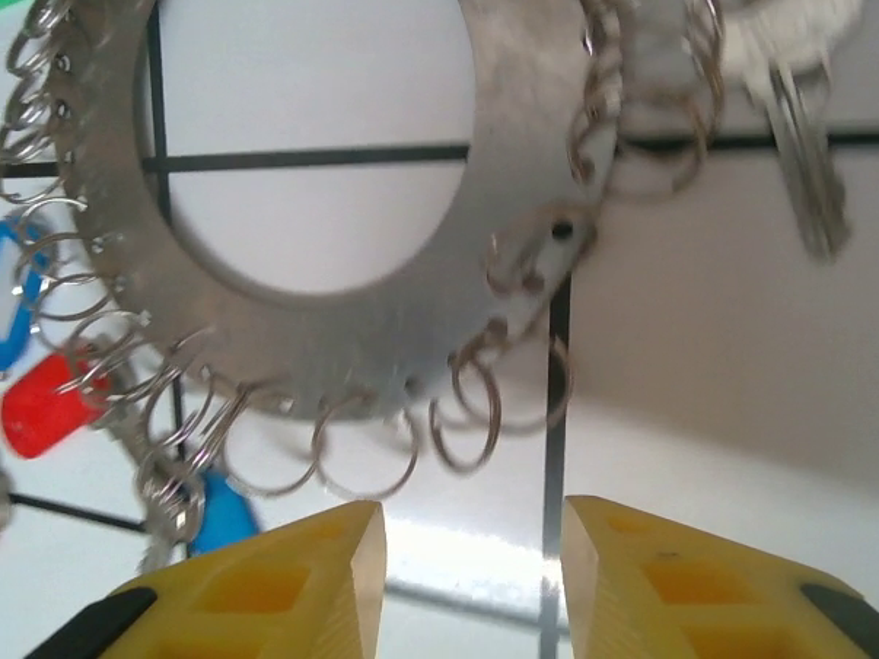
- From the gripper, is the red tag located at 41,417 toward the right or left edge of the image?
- Left.
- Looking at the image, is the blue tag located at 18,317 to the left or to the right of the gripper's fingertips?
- Left.
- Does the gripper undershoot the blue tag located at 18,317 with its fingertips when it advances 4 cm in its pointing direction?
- Yes.
